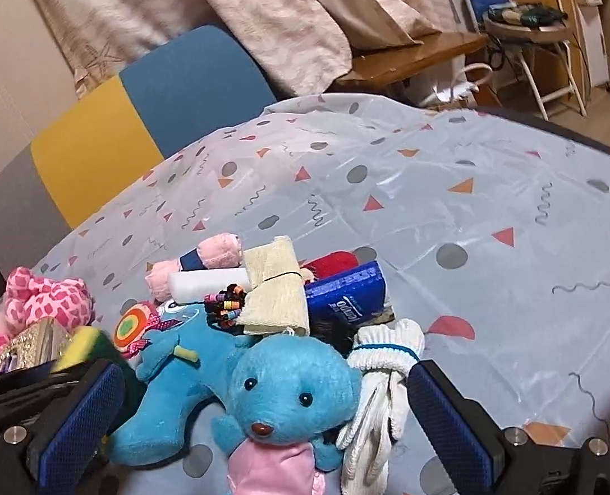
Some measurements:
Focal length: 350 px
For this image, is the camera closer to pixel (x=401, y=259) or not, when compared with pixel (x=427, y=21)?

yes

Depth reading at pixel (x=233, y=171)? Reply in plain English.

That's 0.578 m.

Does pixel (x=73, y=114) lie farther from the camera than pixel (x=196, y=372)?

yes

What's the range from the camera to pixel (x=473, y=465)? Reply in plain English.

It's about 0.064 m away.

